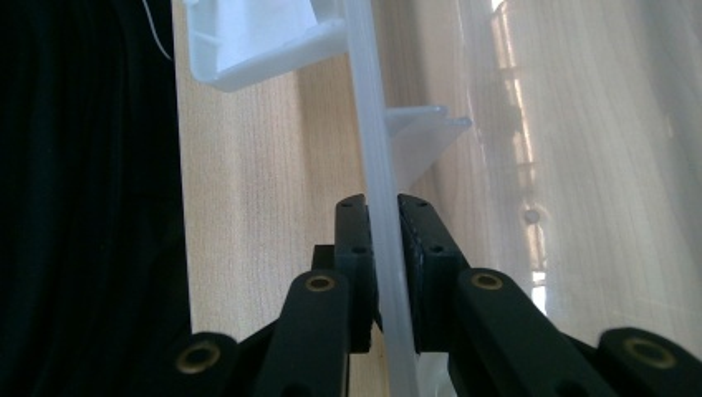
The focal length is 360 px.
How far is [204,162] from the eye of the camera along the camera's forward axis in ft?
0.550

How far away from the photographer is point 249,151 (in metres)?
0.168

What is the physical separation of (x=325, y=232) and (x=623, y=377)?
12.5 centimetres

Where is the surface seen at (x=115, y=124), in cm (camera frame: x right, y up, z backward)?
(-12.0, 3.8, -18.2)

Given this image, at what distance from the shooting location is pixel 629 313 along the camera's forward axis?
0.158m

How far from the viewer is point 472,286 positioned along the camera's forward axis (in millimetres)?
64

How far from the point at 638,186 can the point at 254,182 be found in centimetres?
17.6

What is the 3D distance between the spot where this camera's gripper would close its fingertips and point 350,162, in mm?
59

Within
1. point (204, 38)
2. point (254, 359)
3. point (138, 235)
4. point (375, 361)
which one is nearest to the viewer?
point (254, 359)

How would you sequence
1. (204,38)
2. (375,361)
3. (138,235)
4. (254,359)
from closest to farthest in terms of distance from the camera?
(254,359) < (204,38) < (375,361) < (138,235)

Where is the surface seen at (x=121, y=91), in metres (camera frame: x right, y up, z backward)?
(-0.120, 0.056, -0.187)

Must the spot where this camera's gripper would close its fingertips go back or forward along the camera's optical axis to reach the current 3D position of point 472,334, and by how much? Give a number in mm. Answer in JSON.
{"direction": "back", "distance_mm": 54}

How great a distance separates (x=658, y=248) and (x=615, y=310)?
3.4 centimetres

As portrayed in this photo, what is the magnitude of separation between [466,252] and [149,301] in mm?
170

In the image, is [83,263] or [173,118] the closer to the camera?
[83,263]

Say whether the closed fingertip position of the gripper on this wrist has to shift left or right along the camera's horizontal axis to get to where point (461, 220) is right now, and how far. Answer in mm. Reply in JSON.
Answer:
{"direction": "right", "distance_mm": 41}

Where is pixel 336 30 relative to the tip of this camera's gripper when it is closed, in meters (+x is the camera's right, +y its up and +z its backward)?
(-0.012, 0.045, 0.030)

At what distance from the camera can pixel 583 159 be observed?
164mm

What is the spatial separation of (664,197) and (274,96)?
185mm

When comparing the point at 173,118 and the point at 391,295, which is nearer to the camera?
the point at 391,295

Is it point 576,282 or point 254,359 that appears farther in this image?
point 576,282

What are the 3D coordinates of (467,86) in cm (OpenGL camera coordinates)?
(5.5, 5.2, -16.8)

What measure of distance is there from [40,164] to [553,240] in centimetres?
23.2

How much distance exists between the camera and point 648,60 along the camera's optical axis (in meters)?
0.168

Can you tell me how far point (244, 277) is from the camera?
0.531 feet

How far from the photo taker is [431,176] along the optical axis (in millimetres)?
165

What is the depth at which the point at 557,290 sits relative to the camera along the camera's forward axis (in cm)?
15.9
